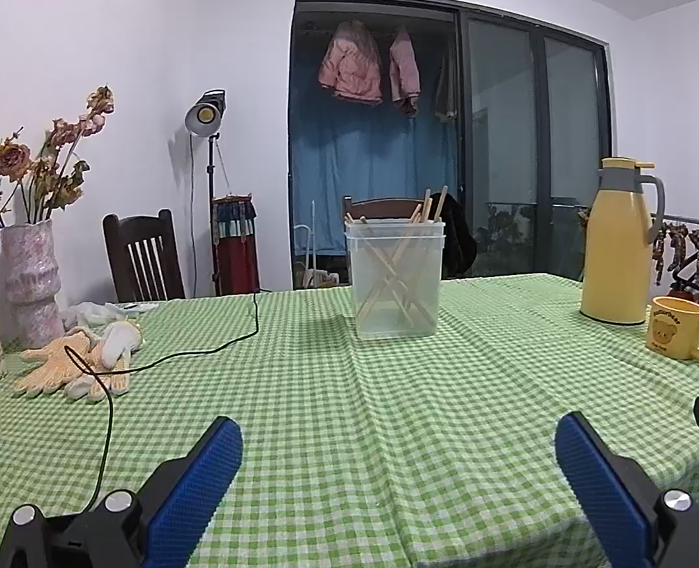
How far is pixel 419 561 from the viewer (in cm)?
19.2

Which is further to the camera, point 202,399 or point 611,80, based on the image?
point 611,80

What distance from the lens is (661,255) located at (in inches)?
62.48

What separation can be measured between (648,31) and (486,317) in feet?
10.734

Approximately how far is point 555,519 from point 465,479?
0.078m

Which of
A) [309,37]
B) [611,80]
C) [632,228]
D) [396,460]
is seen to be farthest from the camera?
[309,37]

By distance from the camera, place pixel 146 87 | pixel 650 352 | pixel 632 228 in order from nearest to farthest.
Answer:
pixel 650 352 < pixel 632 228 < pixel 146 87

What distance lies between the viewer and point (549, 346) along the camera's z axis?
0.520 m

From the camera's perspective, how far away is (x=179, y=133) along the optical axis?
5.796 ft

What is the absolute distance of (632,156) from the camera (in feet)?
7.594

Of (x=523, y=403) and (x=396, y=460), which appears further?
(x=523, y=403)

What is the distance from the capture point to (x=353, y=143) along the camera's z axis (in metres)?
3.281

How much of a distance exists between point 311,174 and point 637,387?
10.568 feet

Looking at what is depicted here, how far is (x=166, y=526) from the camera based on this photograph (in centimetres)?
7.1

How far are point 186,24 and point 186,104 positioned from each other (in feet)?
1.571

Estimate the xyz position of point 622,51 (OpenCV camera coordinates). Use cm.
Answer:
(206.2, -191.2, 213.1)

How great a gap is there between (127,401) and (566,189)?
2.855 meters

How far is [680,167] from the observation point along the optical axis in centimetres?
197.6

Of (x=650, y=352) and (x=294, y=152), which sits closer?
(x=650, y=352)

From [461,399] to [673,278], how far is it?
8.402 ft

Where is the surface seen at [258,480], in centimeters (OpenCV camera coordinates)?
(-7.6, 15.5, 28.1)

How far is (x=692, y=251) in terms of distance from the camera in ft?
5.618

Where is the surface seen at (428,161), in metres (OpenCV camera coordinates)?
(0.674, -1.097, 3.323)
